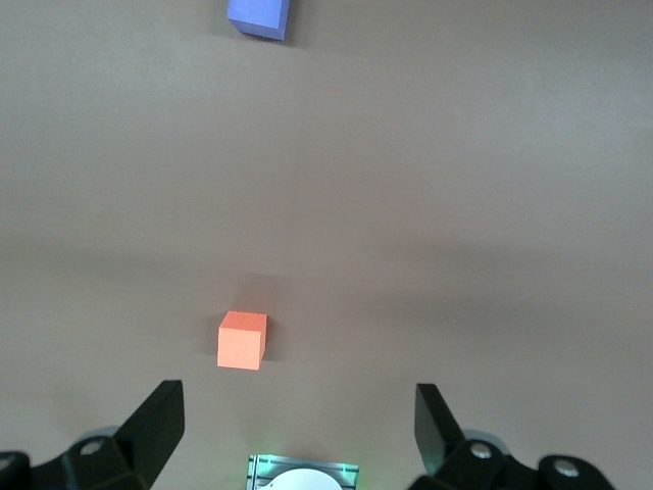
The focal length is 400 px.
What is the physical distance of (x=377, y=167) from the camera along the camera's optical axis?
55.6 centimetres

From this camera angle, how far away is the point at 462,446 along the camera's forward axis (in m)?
0.11

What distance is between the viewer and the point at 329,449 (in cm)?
68.1

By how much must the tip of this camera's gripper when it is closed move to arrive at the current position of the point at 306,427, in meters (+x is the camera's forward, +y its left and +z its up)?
(0.505, 0.028, -0.247)

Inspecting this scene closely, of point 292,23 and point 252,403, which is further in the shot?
point 252,403

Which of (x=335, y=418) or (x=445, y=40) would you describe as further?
(x=335, y=418)

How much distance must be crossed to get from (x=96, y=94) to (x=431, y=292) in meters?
0.55

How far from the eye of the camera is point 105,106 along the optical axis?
0.53 metres

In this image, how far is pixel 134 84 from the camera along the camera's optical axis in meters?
0.52

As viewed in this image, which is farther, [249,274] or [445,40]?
[249,274]

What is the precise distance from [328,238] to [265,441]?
1.231ft

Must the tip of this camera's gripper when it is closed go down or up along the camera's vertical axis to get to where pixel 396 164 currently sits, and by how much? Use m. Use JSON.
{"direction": "up", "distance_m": 0.175}

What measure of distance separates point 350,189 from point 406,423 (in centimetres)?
40.8

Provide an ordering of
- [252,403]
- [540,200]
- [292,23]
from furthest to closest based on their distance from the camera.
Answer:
[252,403]
[540,200]
[292,23]

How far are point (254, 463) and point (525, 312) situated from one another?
52.5 centimetres

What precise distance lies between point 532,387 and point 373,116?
50.9 cm

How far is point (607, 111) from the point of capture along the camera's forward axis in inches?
21.23

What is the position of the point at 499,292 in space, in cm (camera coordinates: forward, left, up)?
(60.7, -26.3, -7.1)

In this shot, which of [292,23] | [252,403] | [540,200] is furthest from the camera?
[252,403]

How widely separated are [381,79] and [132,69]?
331 millimetres

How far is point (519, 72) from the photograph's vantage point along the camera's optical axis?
0.53m

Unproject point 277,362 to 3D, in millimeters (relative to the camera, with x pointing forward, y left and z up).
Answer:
(635, 84, -187)

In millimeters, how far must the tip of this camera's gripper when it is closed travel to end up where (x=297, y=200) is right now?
424

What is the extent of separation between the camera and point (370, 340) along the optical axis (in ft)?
2.06

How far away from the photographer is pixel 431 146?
0.55 metres

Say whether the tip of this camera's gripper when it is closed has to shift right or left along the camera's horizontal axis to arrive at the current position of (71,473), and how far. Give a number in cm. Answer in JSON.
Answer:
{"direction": "left", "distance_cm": 5.3}

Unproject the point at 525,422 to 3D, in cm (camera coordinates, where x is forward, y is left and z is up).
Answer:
(67.0, -33.7, -30.0)
